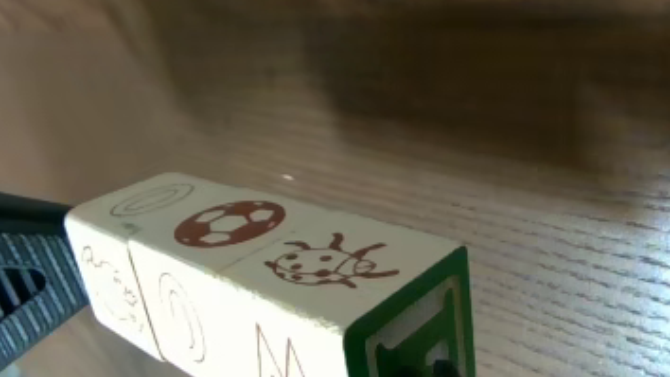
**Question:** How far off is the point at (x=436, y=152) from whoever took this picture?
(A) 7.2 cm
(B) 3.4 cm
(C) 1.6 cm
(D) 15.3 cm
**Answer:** D

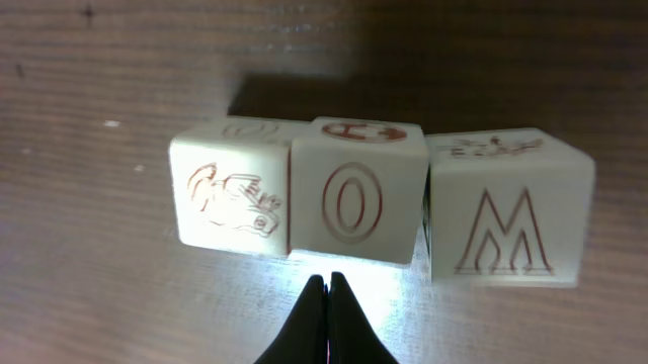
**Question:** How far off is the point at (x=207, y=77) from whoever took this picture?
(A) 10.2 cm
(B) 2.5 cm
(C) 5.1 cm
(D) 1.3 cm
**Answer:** A

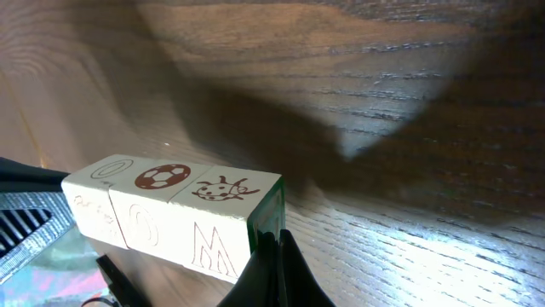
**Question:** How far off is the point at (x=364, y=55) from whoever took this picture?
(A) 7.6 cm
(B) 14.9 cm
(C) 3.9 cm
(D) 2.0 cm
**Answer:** A

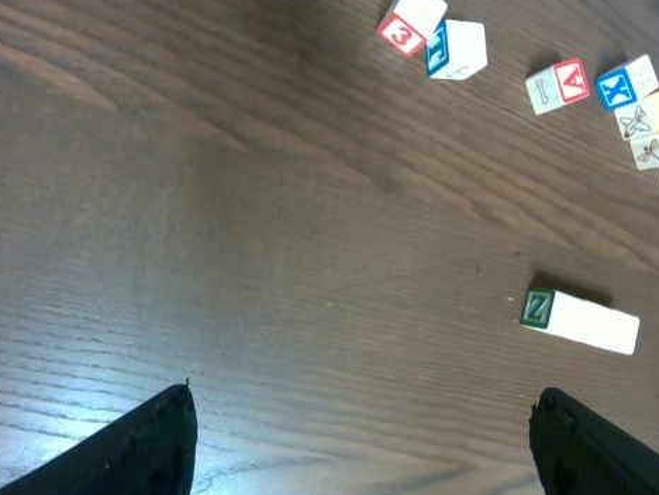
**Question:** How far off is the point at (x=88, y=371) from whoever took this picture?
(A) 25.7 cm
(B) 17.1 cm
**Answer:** A

